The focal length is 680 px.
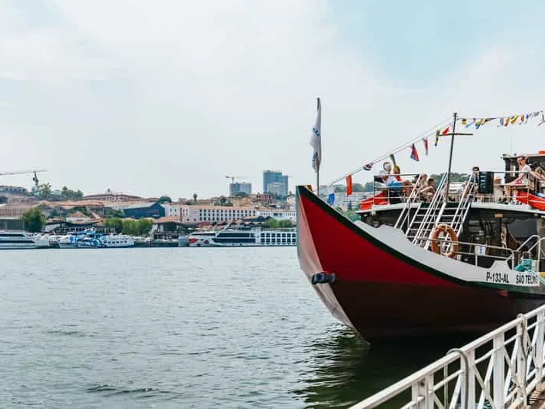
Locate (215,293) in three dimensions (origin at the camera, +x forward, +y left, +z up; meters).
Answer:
(39.20, 3.26, -5.11)

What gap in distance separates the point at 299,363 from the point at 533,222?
714 centimetres

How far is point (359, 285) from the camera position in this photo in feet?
45.6

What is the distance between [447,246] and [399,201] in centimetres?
329

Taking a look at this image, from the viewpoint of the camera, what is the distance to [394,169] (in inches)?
786

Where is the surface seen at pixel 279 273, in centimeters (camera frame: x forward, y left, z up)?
(6222, -60, -627)

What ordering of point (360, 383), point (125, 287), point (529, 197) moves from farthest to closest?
point (125, 287)
point (529, 197)
point (360, 383)

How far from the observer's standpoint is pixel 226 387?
14331mm

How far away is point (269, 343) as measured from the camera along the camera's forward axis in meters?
20.2

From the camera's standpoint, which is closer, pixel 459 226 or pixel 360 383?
pixel 360 383

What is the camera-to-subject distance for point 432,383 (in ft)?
17.0

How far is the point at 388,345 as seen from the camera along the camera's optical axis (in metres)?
15.7

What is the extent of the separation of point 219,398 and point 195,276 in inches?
1711

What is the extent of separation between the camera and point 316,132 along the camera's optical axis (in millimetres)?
13451

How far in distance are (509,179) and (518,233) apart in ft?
10.6

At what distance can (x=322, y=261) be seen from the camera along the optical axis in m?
13.7

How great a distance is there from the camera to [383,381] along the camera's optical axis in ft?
46.3

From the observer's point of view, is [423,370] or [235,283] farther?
[235,283]

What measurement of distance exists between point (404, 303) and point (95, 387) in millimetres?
6845

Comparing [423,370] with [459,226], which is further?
[459,226]

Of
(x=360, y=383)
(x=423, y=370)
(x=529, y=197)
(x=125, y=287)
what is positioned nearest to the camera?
(x=423, y=370)

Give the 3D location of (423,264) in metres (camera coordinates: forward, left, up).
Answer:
(14.05, -3.12, -1.24)

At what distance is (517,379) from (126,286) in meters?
40.0
